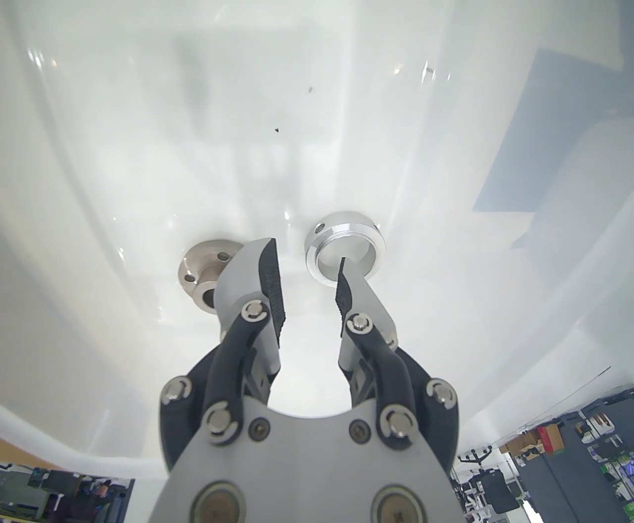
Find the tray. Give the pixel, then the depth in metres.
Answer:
[148,148], 0.112 metres

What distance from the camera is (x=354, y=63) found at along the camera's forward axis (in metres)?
0.097

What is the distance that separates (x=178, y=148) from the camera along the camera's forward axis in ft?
0.370

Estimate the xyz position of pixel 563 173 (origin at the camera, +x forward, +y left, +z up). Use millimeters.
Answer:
(135, -159, 57)

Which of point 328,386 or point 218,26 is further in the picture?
point 328,386

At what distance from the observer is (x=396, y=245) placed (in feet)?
0.520

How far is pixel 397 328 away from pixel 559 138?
0.565 ft

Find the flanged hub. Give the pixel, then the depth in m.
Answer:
[198, 273], 0.146 m

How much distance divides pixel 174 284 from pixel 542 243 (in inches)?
10.79

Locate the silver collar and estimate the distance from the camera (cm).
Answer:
[346, 222], 13.5 cm

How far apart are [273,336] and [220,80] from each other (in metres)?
0.109

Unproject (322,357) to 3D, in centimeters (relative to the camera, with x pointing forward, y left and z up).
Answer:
(23.5, -1.3, -9.2)

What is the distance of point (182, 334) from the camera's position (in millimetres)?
198

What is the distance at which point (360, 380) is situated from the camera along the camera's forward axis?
7.9cm

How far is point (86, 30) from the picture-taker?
0.081m

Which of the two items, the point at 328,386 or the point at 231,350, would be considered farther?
the point at 328,386

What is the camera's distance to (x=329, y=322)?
20.3 centimetres

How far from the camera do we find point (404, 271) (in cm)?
17.3
